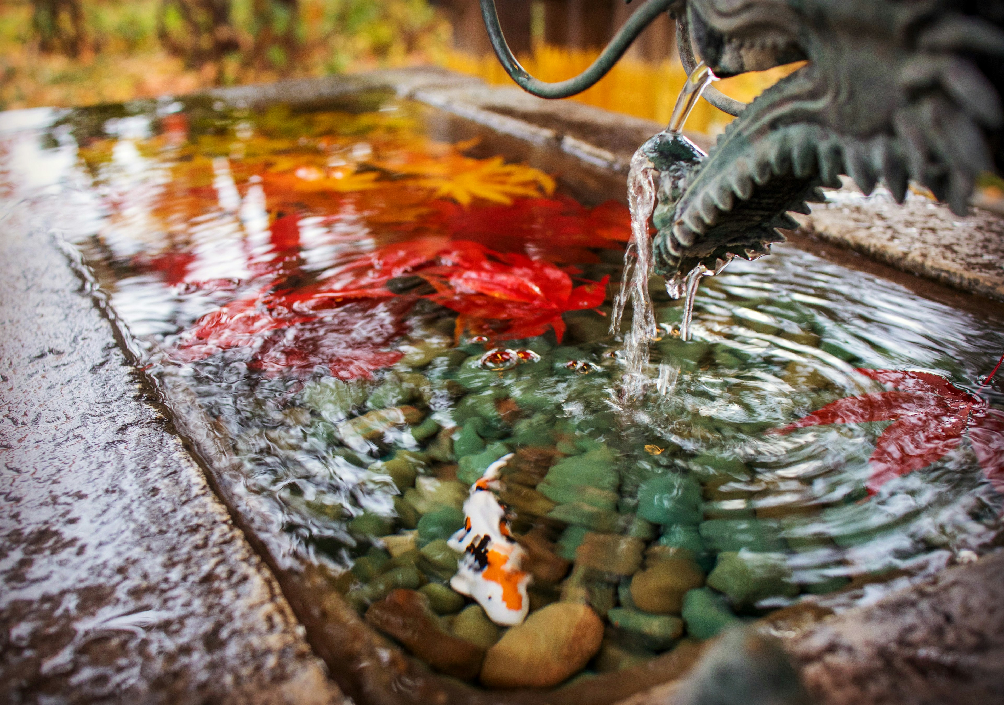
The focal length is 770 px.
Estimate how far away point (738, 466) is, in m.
0.429
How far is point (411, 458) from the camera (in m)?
0.443
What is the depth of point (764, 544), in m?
0.378
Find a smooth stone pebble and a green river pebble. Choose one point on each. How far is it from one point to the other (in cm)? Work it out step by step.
Smooth stone pebble: at (544, 648), depth: about 33.2 cm
Green river pebble: at (752, 577), depth: about 36.1 cm
Difference across the image: about 10.1 cm
Depth difference = 36.1 - 33.2 = 2.9 cm
Total distance = sqrt(difference across the image^2 + depth difference^2) = sqrt(10.1^2 + 2.9^2) = 10.5 cm
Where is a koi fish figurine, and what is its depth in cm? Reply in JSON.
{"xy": [491, 553], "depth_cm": 38.1}
